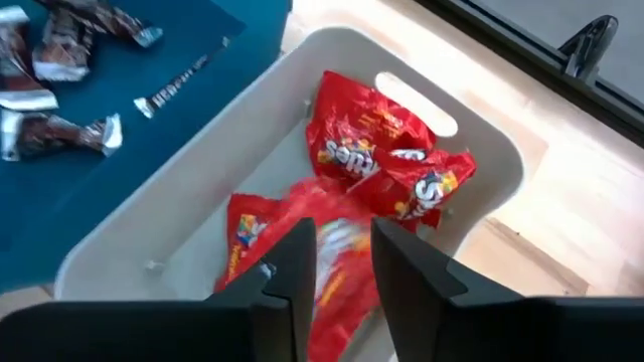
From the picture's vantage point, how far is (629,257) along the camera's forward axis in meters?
0.24

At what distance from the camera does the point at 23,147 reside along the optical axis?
0.685 feet

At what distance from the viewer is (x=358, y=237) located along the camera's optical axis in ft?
0.63

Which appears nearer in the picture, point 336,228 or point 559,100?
point 336,228

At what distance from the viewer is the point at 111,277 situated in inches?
6.06

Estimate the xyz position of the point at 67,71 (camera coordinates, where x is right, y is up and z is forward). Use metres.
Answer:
(-0.175, 0.074, 0.225)

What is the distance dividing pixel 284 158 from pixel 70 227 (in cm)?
12.9

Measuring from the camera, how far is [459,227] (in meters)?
0.18

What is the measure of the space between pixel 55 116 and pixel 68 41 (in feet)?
0.19

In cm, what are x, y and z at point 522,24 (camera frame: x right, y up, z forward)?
(18.5, 14.1, 29.7)

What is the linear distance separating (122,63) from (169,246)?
0.497 feet

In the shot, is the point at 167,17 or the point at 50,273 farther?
the point at 167,17

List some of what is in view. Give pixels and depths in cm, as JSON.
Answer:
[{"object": "grey tray", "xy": [483, 151], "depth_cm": 18.0}, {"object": "red candy", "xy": [332, 255], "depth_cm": 18.6}, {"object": "red candies", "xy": [387, 166], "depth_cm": 17.1}]

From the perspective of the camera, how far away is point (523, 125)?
0.897 feet

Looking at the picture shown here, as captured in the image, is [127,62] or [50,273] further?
[127,62]

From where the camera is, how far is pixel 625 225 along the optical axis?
0.831ft

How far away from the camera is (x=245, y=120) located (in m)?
0.18

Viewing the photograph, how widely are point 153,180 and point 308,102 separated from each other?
0.394 feet
